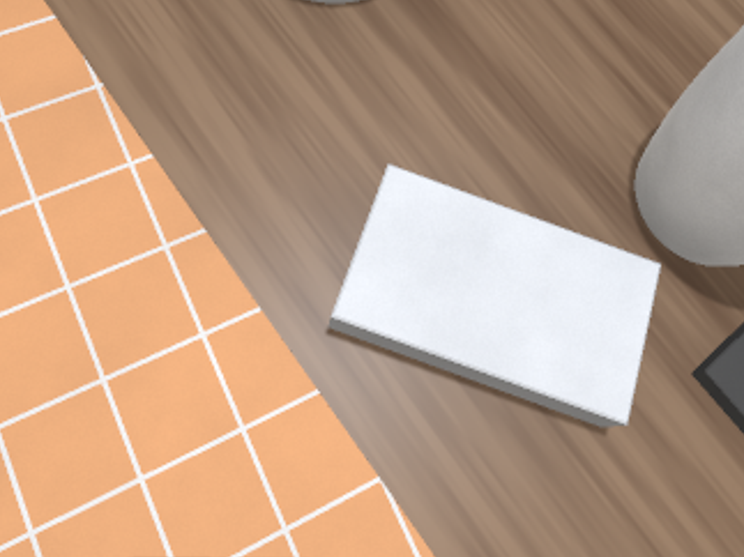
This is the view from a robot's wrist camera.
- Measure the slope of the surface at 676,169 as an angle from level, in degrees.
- 84 deg
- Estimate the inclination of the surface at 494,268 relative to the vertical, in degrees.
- 90 deg
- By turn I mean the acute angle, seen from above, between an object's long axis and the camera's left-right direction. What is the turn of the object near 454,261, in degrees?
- 19 deg
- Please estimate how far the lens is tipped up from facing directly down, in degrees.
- 14 deg
